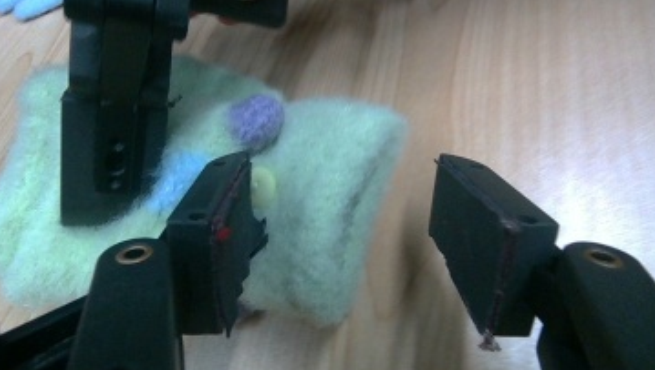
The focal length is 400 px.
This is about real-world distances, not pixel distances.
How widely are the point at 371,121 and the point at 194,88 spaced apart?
65 millimetres

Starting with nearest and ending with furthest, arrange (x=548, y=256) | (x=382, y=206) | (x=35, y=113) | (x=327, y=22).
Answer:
(x=548, y=256) → (x=35, y=113) → (x=382, y=206) → (x=327, y=22)

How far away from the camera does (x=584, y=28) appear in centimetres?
14.8

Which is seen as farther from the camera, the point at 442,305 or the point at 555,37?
the point at 555,37

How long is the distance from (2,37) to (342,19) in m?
0.22

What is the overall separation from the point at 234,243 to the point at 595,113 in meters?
0.12

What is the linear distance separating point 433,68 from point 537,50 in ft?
0.12

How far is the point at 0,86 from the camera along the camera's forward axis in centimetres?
20.6

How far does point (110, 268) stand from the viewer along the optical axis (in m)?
0.06

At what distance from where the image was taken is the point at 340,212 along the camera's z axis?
95 millimetres

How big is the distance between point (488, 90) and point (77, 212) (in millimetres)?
133

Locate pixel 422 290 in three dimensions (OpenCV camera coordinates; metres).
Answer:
(0.026, 0.029, 0.113)

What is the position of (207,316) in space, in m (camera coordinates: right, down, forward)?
(-0.021, 0.023, 0.069)

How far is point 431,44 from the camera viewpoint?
0.519ft

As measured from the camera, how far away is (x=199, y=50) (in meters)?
0.18

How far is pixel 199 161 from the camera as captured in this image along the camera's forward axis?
0.10 meters

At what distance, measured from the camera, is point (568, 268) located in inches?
2.60

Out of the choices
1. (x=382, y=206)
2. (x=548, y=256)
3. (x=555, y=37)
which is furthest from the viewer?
(x=555, y=37)

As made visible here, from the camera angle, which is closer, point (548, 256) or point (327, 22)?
point (548, 256)

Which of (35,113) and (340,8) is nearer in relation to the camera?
(35,113)

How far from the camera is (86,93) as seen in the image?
0.07 meters

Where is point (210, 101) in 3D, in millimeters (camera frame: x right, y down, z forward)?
(-37, -27, 123)
